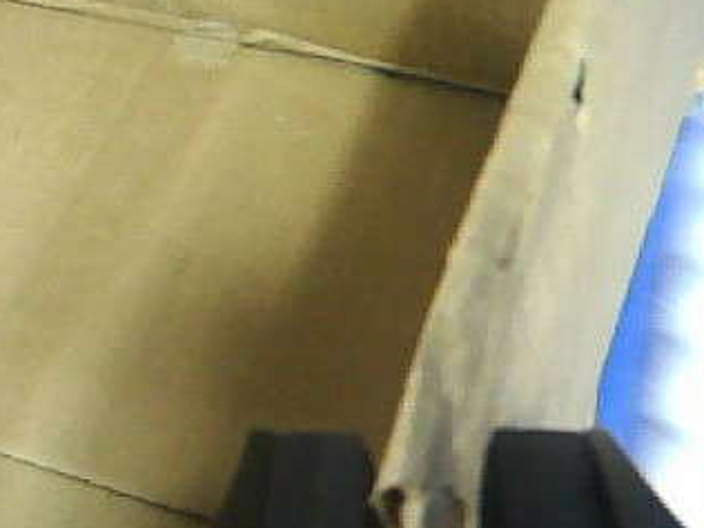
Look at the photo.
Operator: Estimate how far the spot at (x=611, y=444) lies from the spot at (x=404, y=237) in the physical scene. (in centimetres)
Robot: roughly 22.8 cm
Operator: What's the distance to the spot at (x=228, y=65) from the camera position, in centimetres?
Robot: That's 36.6 cm.
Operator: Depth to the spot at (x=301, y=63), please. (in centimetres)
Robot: About 36.2 cm from the camera.
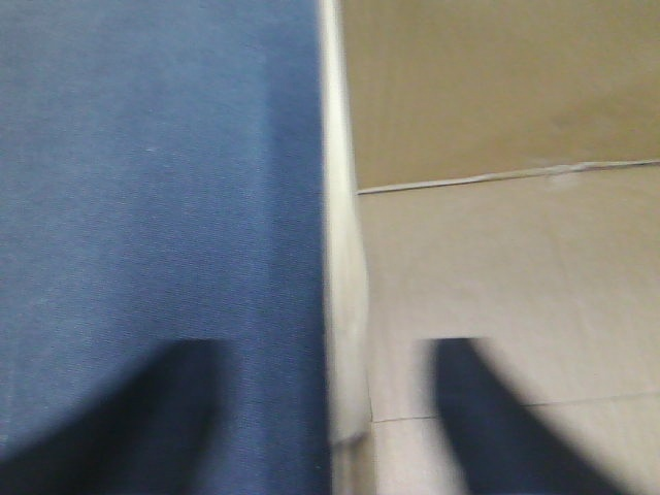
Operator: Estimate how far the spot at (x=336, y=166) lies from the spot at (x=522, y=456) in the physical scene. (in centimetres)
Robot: roughly 8.1 cm
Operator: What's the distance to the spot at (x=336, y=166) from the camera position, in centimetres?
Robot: That's 13.4 cm.
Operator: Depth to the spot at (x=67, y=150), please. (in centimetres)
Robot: About 37.9 cm from the camera.
